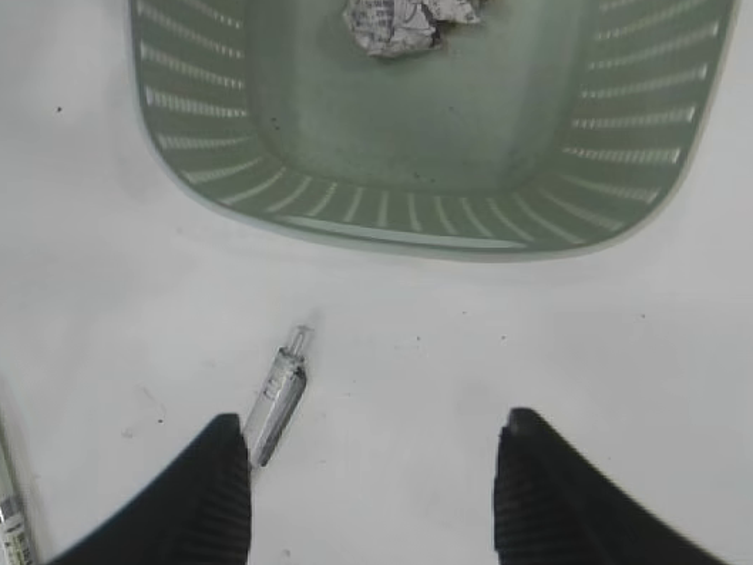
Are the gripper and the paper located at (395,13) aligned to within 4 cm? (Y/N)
N
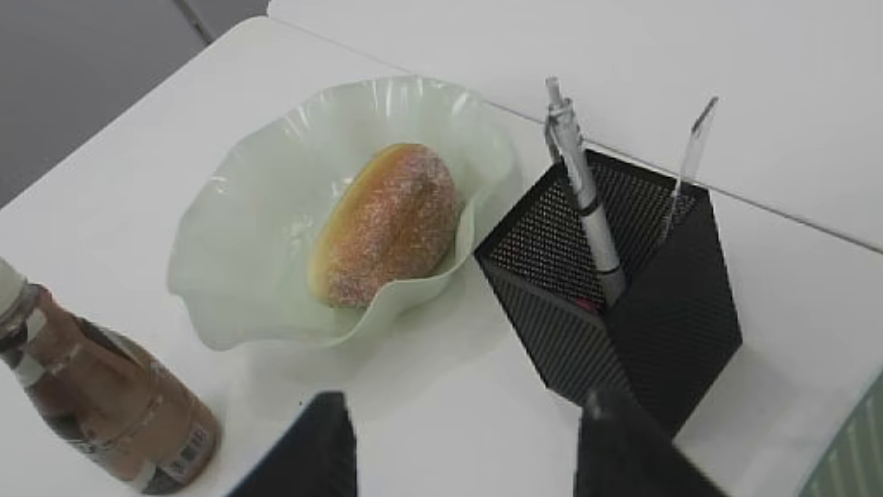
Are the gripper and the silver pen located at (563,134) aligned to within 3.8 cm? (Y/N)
N
